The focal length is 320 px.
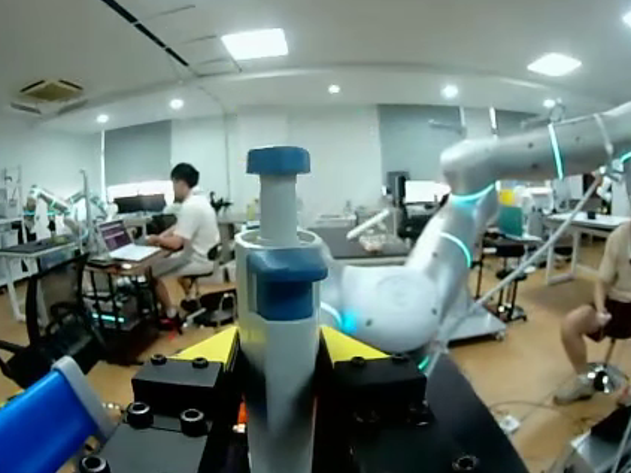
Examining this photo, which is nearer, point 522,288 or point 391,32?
point 391,32

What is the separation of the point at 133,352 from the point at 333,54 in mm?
3603

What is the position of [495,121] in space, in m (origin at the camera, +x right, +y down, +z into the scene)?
(3.633, -2.138, 5.228)

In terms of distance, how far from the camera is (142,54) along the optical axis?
8.122 feet

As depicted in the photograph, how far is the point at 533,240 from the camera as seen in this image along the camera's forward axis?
2.15m

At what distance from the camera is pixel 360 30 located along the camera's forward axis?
8.560 feet

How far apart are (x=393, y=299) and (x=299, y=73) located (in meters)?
3.78

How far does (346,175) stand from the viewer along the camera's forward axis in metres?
5.29

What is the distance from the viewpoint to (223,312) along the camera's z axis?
1.89 metres

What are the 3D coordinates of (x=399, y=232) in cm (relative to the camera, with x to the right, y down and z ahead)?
(128.2, -5.4, 474.7)

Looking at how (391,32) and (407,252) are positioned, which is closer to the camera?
(407,252)

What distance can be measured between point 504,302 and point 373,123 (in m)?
3.73

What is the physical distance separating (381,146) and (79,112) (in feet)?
16.15

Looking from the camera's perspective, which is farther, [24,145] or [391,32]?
[24,145]

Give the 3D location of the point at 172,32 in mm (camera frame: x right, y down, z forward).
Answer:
(-1236, -1821, 2180)

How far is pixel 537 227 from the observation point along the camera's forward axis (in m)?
3.59

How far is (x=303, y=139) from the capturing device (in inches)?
203.66

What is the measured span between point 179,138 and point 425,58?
4.27 meters

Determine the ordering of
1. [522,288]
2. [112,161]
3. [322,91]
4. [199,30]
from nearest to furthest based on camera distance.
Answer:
[199,30] < [522,288] < [322,91] < [112,161]

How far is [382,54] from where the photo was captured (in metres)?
3.20

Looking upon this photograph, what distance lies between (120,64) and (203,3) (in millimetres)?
1447

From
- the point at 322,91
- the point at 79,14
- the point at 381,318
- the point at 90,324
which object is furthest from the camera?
the point at 322,91

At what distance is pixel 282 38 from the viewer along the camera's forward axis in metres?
2.62
